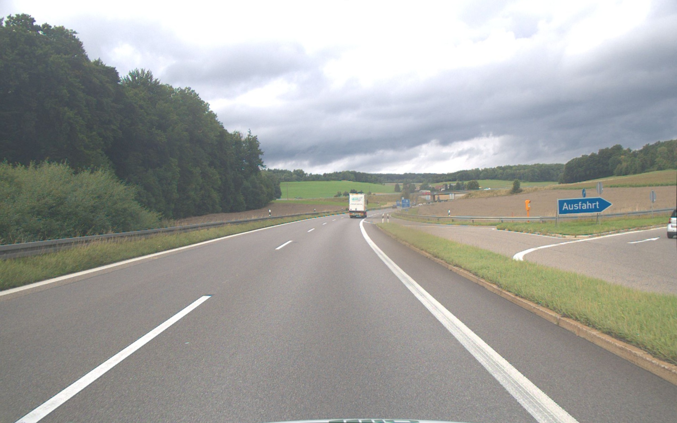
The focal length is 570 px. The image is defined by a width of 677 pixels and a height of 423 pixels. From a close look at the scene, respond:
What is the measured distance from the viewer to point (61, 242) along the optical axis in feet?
47.2

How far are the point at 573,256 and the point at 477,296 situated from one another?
33.6 ft

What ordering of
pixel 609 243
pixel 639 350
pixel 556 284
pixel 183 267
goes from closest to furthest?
pixel 639 350 → pixel 556 284 → pixel 183 267 → pixel 609 243

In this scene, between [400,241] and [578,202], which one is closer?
[400,241]

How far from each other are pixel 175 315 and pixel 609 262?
1334cm

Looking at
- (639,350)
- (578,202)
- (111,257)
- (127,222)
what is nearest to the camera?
(639,350)

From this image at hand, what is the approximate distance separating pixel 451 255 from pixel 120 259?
9661mm

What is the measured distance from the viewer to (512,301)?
973 cm

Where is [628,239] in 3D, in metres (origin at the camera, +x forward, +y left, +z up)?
(27.60, -13.78, -1.47)

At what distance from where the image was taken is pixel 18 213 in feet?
46.7

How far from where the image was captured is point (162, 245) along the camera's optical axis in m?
21.0

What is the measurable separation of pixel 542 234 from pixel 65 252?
26.2 metres

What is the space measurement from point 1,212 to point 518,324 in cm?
1233

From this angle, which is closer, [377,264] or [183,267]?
[183,267]

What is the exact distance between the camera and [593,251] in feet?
69.7

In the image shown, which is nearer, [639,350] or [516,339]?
[639,350]

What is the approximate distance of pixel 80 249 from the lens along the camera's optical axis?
1473 centimetres

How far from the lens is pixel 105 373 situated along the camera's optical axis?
17.3 ft

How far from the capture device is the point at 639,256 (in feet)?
61.9

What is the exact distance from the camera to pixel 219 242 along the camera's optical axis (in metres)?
26.3

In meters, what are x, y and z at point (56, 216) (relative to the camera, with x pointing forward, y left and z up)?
(16.99, 8.57, -0.25)

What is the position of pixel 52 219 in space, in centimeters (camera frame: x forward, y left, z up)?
(1681, 862, -31)

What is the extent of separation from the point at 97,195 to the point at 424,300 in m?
13.1
